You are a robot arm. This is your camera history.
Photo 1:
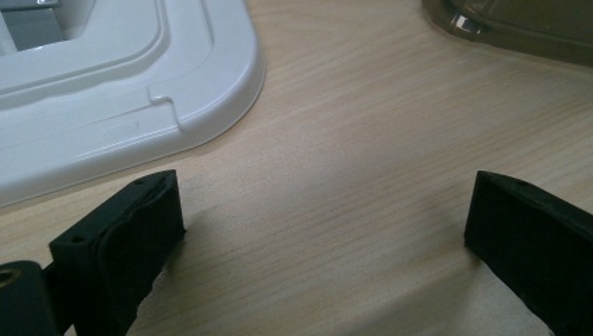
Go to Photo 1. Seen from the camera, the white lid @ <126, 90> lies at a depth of 11.6 cm.
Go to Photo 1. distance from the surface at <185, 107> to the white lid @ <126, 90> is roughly 2.8 cm
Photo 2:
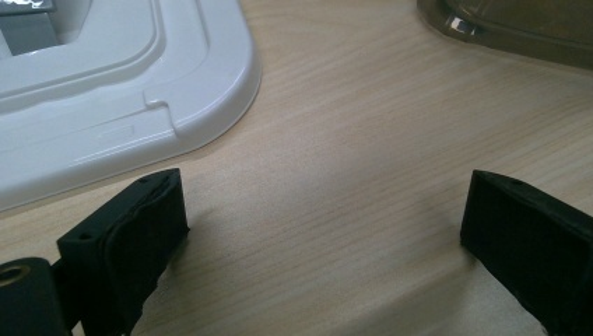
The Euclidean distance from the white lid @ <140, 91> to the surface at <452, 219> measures 12.2 cm.
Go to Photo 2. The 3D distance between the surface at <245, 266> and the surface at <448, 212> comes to 7.1 cm.
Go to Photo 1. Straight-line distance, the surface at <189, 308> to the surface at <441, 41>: 14.8 cm.
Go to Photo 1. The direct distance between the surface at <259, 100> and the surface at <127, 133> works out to 5.0 cm.
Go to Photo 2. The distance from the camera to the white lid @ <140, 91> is 11.4 cm.
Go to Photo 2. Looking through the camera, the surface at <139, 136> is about 10.5 cm away.
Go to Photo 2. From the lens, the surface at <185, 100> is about 11.0 cm away.
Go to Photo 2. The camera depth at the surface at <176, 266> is 9.6 cm.
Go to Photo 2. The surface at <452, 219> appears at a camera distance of 10.3 cm.
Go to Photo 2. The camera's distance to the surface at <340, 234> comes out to 10.1 cm.
